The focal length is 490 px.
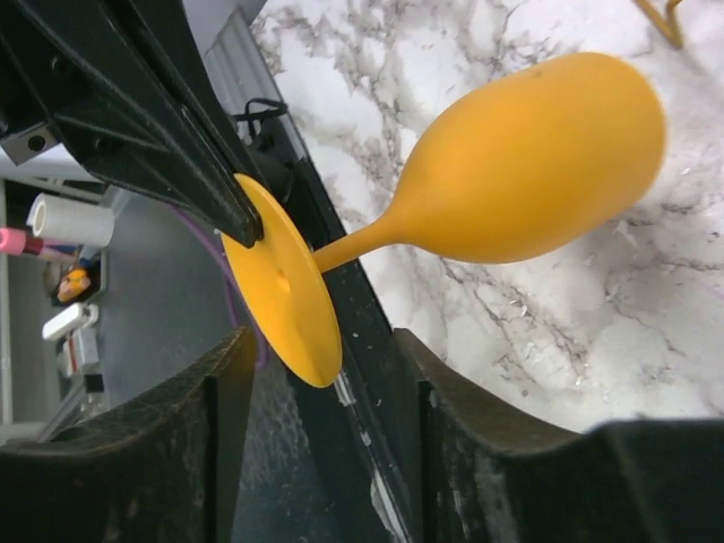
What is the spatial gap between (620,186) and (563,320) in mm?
137

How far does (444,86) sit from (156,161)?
0.974ft

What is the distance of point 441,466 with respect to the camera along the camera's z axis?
0.076m

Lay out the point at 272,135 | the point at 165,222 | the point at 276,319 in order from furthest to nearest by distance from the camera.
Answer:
1. the point at 165,222
2. the point at 272,135
3. the point at 276,319

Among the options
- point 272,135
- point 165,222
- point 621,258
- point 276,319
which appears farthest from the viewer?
point 165,222

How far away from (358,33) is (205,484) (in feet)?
1.546

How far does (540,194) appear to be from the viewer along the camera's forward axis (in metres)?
0.177

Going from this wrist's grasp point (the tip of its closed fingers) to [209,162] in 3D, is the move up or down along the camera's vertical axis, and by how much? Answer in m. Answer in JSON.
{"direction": "up", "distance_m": 0.052}

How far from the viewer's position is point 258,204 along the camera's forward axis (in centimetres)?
14.6

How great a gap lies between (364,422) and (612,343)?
198mm

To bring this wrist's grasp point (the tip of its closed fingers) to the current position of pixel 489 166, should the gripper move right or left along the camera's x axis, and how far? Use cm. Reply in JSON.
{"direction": "right", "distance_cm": 5.5}

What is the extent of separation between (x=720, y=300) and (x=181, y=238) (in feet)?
1.879

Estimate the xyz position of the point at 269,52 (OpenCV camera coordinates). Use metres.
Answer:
(-0.109, -0.257, 0.572)

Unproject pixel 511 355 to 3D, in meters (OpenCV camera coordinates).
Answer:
(0.100, 0.056, 0.332)

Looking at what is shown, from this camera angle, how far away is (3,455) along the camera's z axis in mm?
41

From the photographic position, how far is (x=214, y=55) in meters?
0.656

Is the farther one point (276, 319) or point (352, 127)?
point (352, 127)

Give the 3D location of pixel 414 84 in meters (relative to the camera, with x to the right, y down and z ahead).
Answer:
(0.044, -0.160, 0.421)

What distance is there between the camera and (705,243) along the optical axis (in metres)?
0.271

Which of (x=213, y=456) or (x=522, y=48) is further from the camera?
(x=522, y=48)

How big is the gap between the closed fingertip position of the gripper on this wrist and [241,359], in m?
0.031

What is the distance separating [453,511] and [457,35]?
0.404 m

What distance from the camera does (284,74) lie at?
0.546 meters

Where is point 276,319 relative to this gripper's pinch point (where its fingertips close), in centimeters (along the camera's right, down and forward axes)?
(-1.8, -0.3, 1.7)

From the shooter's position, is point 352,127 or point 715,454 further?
point 352,127

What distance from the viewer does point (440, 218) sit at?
177 mm

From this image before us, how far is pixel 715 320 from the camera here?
26.3 centimetres
